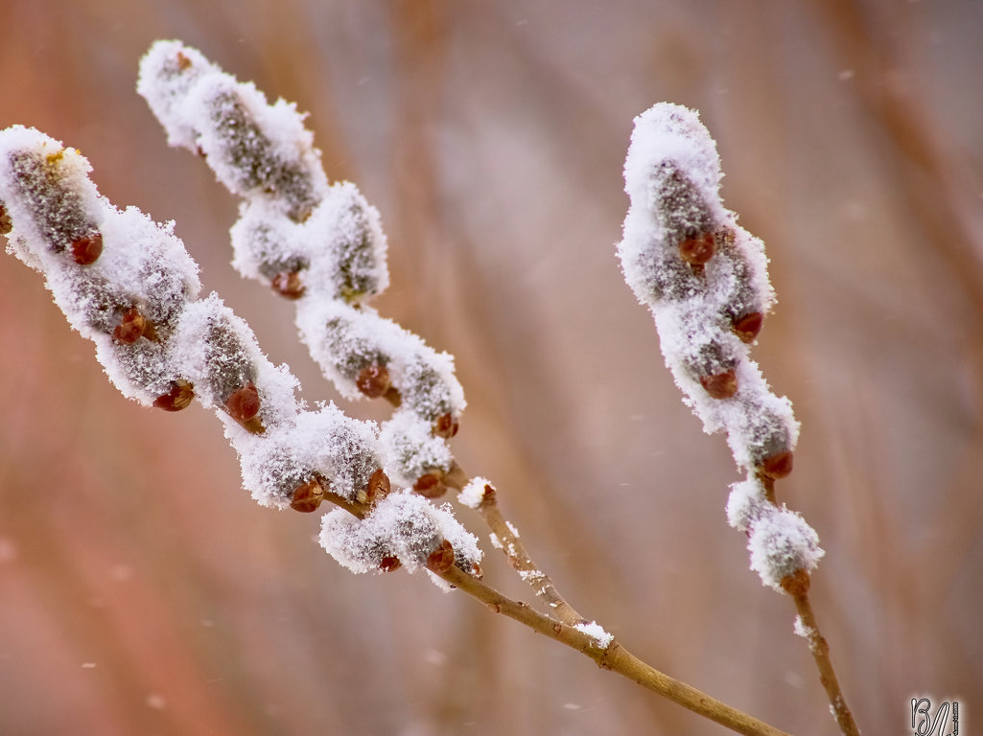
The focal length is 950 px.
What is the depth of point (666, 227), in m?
0.096
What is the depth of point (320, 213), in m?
0.117
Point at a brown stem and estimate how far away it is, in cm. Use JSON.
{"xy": [516, 549], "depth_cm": 11.0}
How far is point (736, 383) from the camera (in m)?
0.103
